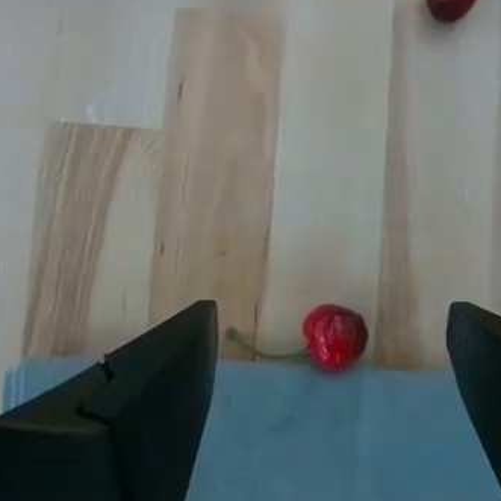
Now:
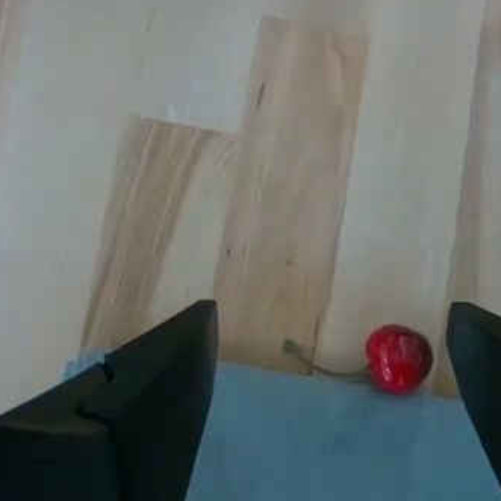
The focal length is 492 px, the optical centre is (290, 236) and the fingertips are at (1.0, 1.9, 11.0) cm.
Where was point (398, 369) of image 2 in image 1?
[334, 347]
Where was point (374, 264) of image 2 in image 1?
[307, 248]
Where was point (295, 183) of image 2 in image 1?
[223, 175]
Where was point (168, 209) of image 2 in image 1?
[98, 211]
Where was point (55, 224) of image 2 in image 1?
out of view
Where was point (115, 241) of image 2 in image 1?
[47, 247]
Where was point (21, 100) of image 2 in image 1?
out of view
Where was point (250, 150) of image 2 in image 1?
[174, 145]
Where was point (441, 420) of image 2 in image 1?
[381, 392]
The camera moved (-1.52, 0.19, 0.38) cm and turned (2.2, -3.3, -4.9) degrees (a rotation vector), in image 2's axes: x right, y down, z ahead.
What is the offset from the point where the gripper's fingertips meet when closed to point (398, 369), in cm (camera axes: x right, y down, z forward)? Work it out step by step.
In image 1: (334, 347)
Lens distortion: small
With the camera's turn undone = (334, 347) rotated by (-2.2, 3.3, 4.9) degrees = (353, 372)
Disparity in x = 353 - 398 = -45 px
Pixels from centre = 353 - 290 = 63 px
Depth = (focal length * move right - pixels from centre * move ahead) / disparity = (492 * (-1.52) - 63 * 0.38) / (-45) = (-747.84 - 23.94) / (-45) = -771.78 / (-45) = 17.2 cm
Right of the camera = (x - centre x) * depth / focal length = (398 - 290) * 17.2 / 492 = 3.8 cm
Down from the camera = (y - centre y) * depth / focal length = (369 - 236) * 17.2 / 492 = 4.6 cm
Offset = (right, down, depth) - fingertips = (3.8, 4.6, 17.2) - (1.0, 1.9, 11.0) = (2.8, 2.7, 6.2) cm
If I closed now, would that point be between the fingertips? no
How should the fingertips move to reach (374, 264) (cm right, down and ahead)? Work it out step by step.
In image 1: (307, 248)
Lens distortion: small
With the camera's turn undone = (307, 248) rotated by (-2.2, 3.3, 4.9) degrees = (334, 270)
Disparity in x = 334 - 374 = -40 px
Pixels from centre = 334 - 290 = 44 px
Depth = (focal length * move right - pixels from centre * move ahead) / disparity = (492 * (-1.52) - 44 * 0.38) / (-40) = (-747.84 - 16.72) / (-40) = -764.56 / (-40) = 19.1 cm
Right of the camera = (x - centre x) * depth / focal length = (374 - 290) * 19.1 / 492 = 3.3 cm
Down from the camera = (y - centre y) * depth / focal length = (264 - 236) * 19.1 / 492 = 1.1 cm
Offset = (right, down, depth) - fingertips = (3.3, 1.1, 19.1) - (1.0, 1.9, 11.0) = (2.3, -0.8, 8.1) cm
If I closed now, would that point be between the fingertips? no
